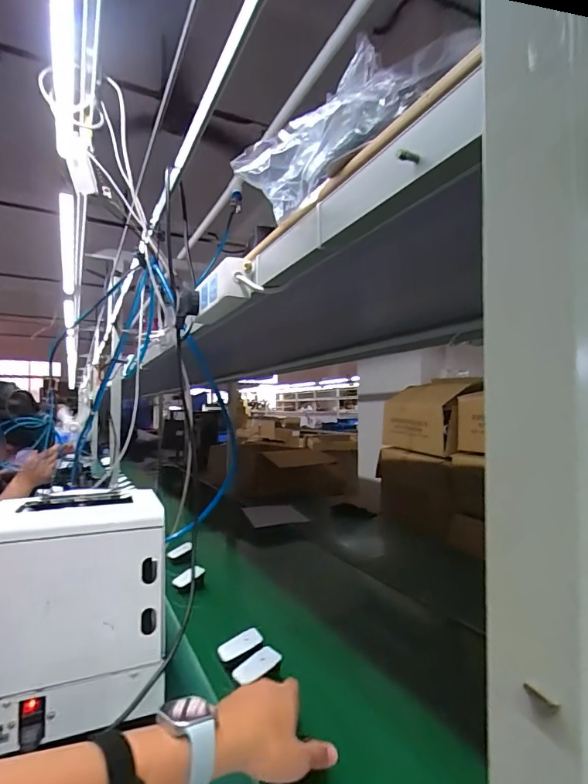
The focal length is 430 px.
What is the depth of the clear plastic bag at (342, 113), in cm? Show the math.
Endpoints: (273, 215), (477, 29)
Real size ≈ 23.3 cm
Size in pixels = √((477 - 273)² + (215 - 29)²) = 276 px
Distance = focal length × real size / size in pixels = 430 × 23.3 / 276 = 36.3 cm
